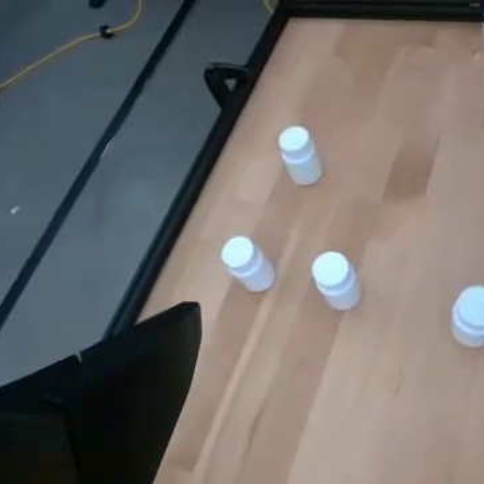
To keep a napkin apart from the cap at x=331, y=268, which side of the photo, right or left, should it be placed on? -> left
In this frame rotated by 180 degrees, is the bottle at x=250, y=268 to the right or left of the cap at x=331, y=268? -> right
